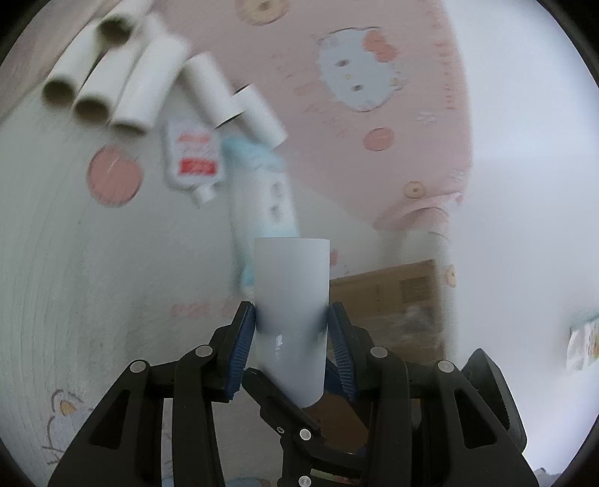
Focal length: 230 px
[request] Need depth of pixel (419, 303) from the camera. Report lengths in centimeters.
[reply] about 22.7 cm
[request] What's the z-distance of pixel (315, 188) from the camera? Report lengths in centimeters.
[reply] about 49.0 cm
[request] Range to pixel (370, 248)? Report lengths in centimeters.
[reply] about 53.6 cm
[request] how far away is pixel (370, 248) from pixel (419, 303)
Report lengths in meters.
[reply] about 0.319 m
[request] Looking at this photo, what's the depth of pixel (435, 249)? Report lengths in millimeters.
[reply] about 490 mm
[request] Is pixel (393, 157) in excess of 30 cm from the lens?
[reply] yes
